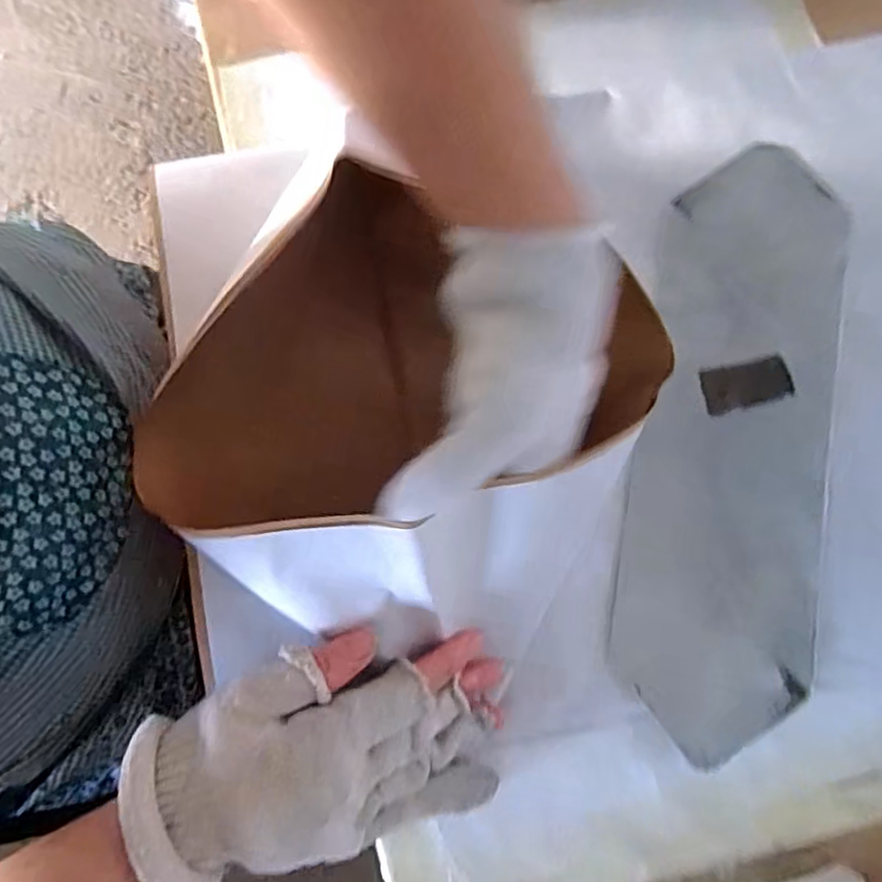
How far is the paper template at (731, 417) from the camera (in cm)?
32.4
